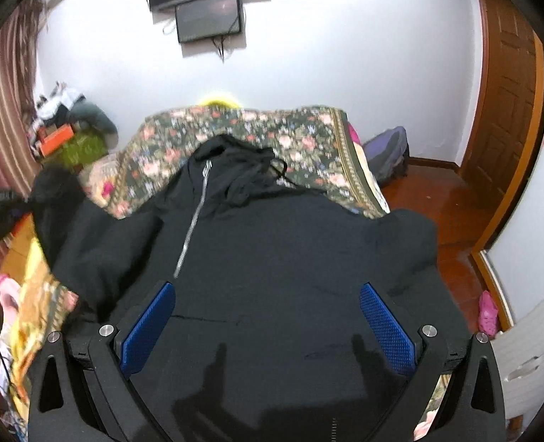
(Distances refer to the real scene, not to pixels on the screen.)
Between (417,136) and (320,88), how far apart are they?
88.3 cm

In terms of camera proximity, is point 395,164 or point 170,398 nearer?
point 170,398

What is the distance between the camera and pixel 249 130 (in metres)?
0.629

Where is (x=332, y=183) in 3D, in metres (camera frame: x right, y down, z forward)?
(0.148, -0.092, 0.516)

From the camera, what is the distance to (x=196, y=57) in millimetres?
1029

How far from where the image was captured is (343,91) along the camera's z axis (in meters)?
1.202

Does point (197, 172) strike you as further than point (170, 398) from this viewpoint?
Yes

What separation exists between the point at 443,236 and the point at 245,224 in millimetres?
1235

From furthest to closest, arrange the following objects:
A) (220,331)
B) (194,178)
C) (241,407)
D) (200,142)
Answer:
1. (200,142)
2. (194,178)
3. (220,331)
4. (241,407)

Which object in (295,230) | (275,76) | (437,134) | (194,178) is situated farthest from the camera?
(437,134)

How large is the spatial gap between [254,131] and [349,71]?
1000 mm

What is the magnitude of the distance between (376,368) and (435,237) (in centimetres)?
19.8

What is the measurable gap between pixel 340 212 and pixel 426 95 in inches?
64.73

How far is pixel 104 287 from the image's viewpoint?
0.695 feet

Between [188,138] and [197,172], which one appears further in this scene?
[188,138]

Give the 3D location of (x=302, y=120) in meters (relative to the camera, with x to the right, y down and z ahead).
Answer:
(0.098, -0.322, 0.645)

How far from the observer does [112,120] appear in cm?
123.7

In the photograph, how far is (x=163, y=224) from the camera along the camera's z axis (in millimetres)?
325

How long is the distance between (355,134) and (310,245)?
2.003ft

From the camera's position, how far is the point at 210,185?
1.117ft

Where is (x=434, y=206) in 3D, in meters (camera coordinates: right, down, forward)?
(1.085, -0.099, 1.170)

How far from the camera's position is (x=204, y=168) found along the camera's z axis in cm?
35.6

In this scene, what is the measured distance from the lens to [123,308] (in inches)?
8.72
